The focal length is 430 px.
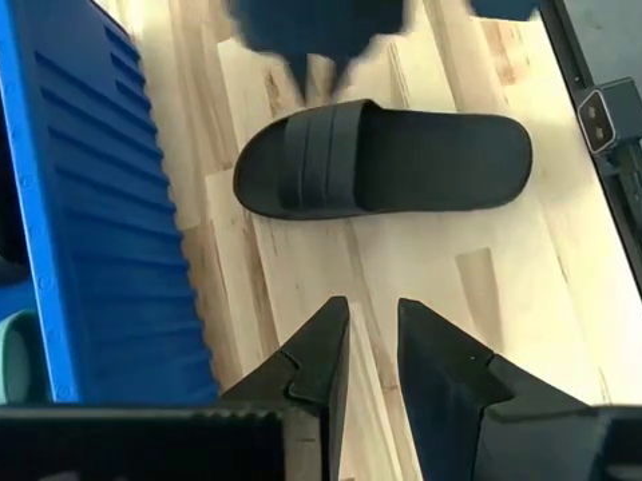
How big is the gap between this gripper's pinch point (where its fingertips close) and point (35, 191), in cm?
25.0

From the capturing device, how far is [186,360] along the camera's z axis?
1.278 ft

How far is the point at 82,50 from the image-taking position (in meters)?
0.386

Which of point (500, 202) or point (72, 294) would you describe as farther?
point (500, 202)

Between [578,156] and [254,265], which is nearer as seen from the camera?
[578,156]

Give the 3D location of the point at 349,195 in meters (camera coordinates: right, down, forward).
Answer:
(0.026, -0.039, 0.379)

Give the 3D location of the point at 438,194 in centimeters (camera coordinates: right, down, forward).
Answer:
(10.3, -4.1, 37.8)

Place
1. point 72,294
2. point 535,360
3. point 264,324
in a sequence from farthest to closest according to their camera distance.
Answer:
1. point 264,324
2. point 535,360
3. point 72,294

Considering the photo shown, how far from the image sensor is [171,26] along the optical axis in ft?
1.645

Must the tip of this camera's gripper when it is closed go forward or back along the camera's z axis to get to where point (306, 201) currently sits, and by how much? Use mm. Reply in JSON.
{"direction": "forward", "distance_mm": 286}

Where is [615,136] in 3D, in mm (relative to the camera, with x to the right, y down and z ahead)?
(221, -78, 313)

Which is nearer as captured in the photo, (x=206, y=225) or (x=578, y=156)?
(x=578, y=156)

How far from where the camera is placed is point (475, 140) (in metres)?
0.365

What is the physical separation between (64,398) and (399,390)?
0.263 m

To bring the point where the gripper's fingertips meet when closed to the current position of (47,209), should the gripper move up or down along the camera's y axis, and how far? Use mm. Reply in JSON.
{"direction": "up", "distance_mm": 39}

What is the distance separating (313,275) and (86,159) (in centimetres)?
21.6

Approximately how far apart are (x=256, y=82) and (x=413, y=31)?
0.557ft

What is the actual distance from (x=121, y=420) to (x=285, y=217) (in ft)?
1.285

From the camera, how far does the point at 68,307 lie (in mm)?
257

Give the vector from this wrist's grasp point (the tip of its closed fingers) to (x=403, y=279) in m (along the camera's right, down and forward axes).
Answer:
(0.062, 0.017, 0.291)

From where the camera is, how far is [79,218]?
0.305 metres

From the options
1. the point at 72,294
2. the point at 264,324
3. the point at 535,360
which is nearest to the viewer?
the point at 72,294

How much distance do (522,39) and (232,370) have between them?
0.421 metres

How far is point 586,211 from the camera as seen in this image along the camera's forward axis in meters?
0.360

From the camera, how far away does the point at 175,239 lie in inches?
17.78

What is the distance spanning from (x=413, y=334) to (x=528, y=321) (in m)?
0.325

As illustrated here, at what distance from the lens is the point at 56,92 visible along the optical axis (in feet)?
1.060
